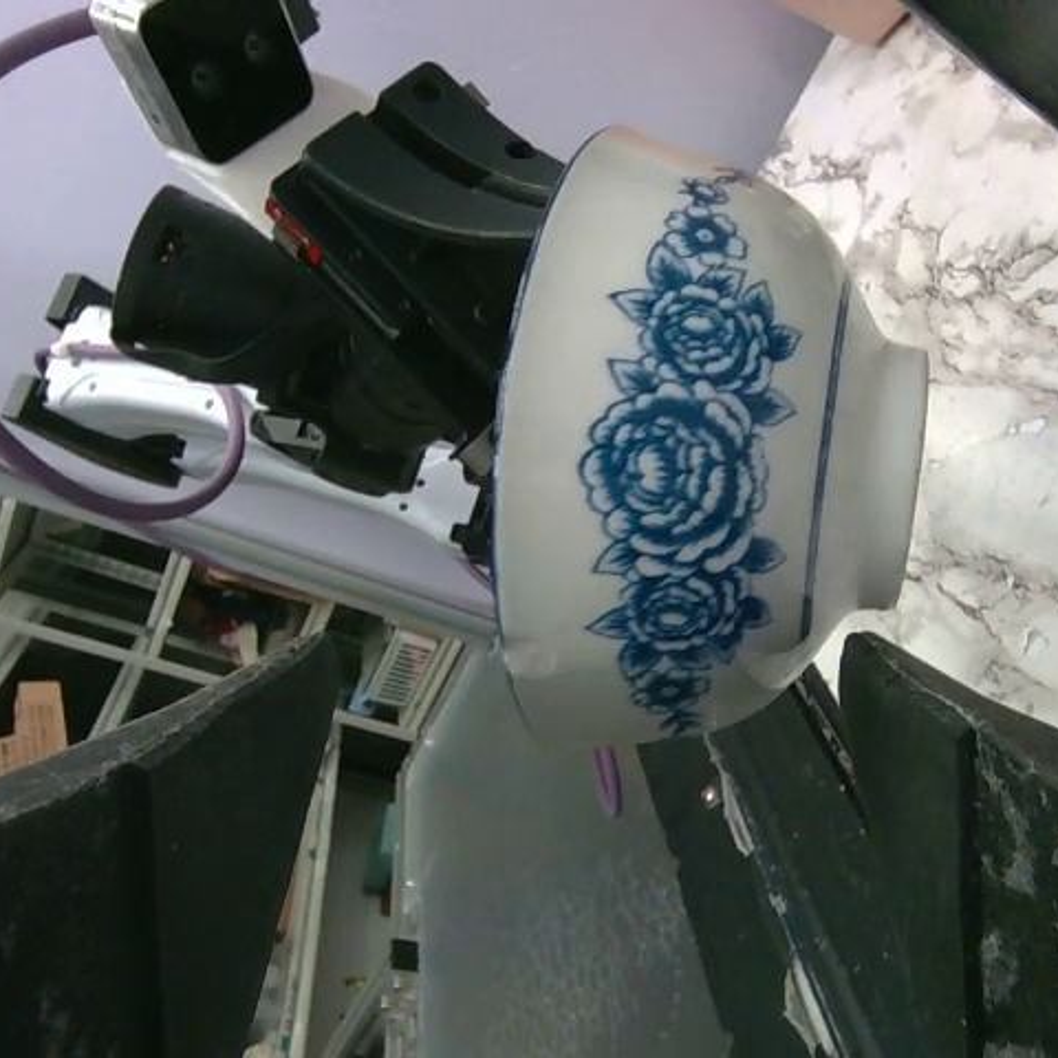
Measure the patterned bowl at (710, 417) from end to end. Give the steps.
Real span ≈ 9.2 cm
Endpoints: (671, 736), (742, 174)
Apparent span = √((742 − 671)² + (736 − 174)²) = 566 px
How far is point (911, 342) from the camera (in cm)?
46.2
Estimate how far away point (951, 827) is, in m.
0.097
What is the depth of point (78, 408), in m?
0.466
